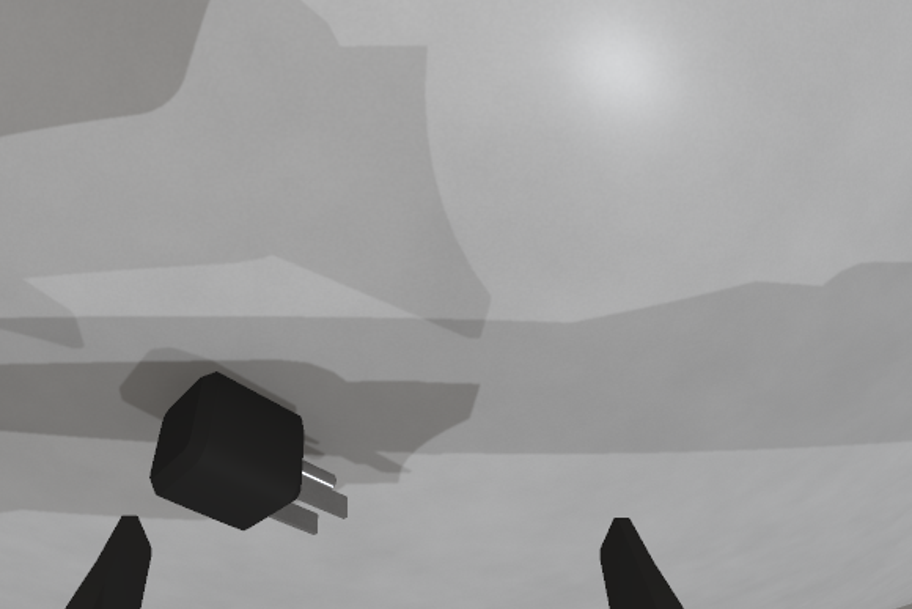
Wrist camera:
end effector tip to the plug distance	0.04 m
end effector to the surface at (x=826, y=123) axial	0.04 m
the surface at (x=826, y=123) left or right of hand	right
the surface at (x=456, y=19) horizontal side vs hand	right
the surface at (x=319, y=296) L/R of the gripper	left
